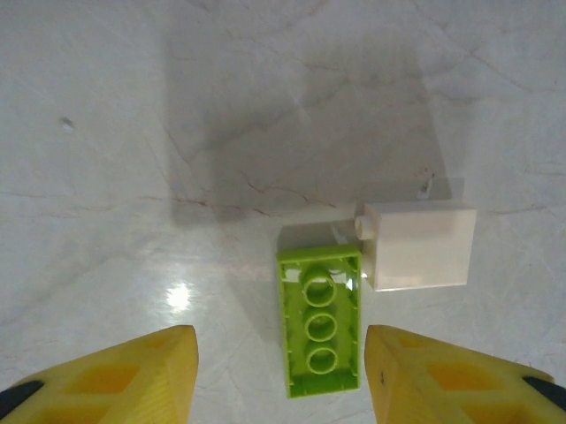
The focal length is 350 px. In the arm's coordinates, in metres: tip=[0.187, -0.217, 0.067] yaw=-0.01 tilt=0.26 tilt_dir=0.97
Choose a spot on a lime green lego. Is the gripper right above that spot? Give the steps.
Lime green lego: pixel (319, 277)
Spot straight below the gripper: (261, 269)
Offset right in the image: about 0.021 m
Offset up in the image: about 0.001 m
Image right, in the arm's axes = (cos(yaw), sin(yaw)) = (cos(-0.01), sin(-0.01)) = (1.000, -0.010)
Image up, in the arm's axes = (-sin(yaw), cos(yaw)) = (0.010, 1.000)
Move = offset right * image right + offset up * image up = 0.021 * (1.000, -0.010) + 0.001 * (0.010, 1.000) = (0.021, 0.001) m
Goal = tip + move = (0.187, -0.217) + (0.021, 0.001) = (0.208, -0.216) m
Length of the move = sqrt(0.021^2 + 0.001^2) = 0.021 m
Lined up (within 0.02 m)? 0.021 >= 0.02, so no
